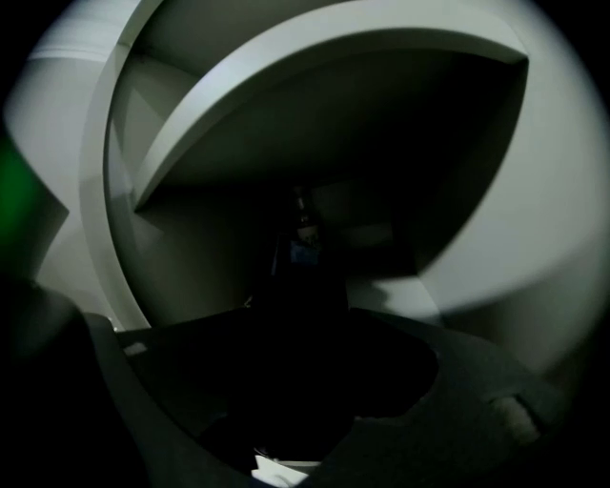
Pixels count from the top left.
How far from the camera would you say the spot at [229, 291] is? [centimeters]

The camera is 20.3 centimeters from the spot at [229, 291].

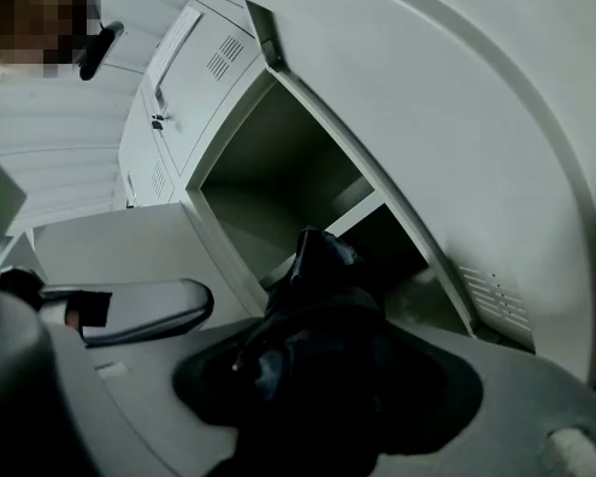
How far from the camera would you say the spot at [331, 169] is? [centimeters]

The camera is 56.1 centimeters from the spot at [331, 169].

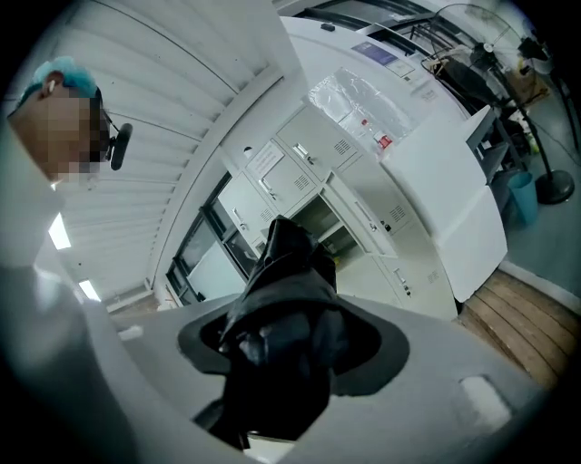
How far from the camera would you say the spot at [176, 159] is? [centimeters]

The camera is 128.3 centimeters from the spot at [176, 159].

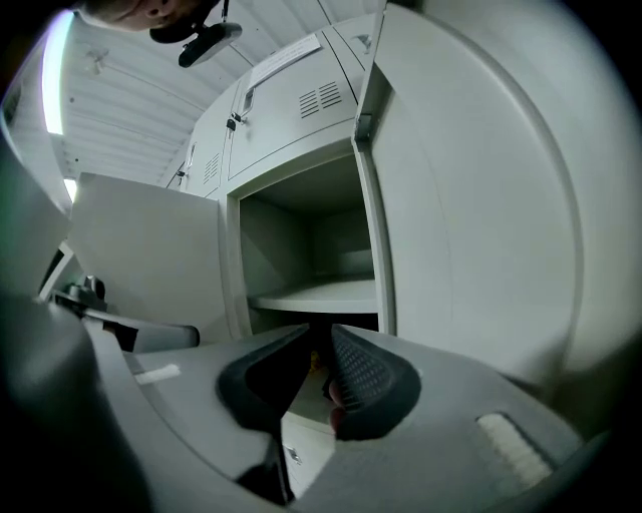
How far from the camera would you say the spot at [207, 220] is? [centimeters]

The camera is 24.0 centimeters from the spot at [207, 220].

